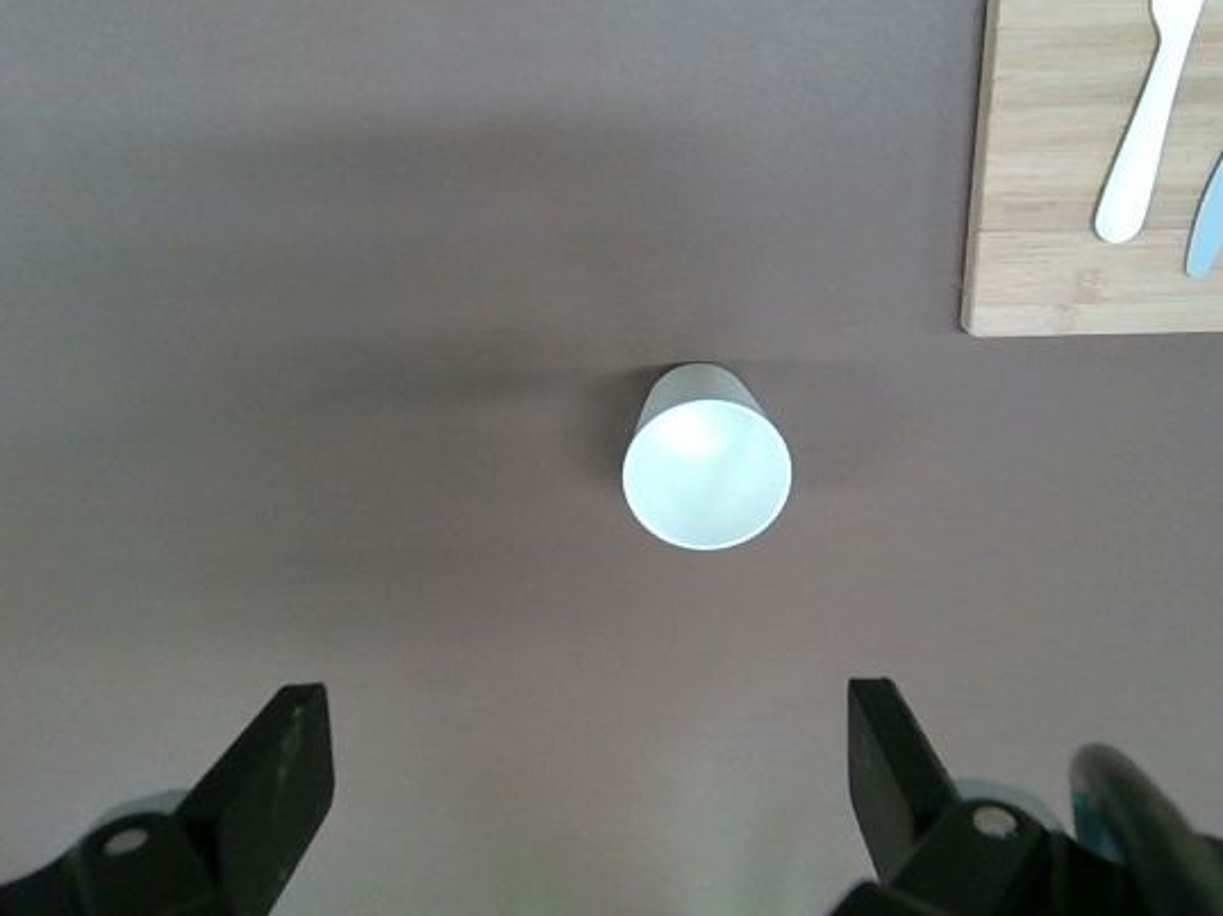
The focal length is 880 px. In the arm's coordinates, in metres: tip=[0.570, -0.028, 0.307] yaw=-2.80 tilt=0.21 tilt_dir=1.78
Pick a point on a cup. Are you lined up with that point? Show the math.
Cup: at (708, 464)
Going straight down, the gripper lands at: (634, 295)
Gap right in the image ≈ 0.038 m
Gap up in the image ≈ -0.087 m
Image right, in the arm's axes = (cos(yaw), sin(yaw)) = (cos(-2.80), sin(-2.80)) = (-0.942, -0.335)
Image up, in the arm's axes = (-sin(yaw), cos(yaw)) = (0.335, -0.942)
Move = gap right × image right + gap up × image up = 0.038 × (-0.942, -0.335) + (-0.087) × (0.335, -0.942) = (-0.065, 0.069) m
New position = tip + move = (0.570, -0.028) + (-0.065, 0.069) = (0.505, 0.041) m
Length of the move = √((-0.065)² + 0.069²) = 0.095 m
Lined up (within 0.02 m)? 0.095 ≥ 0.02, so no
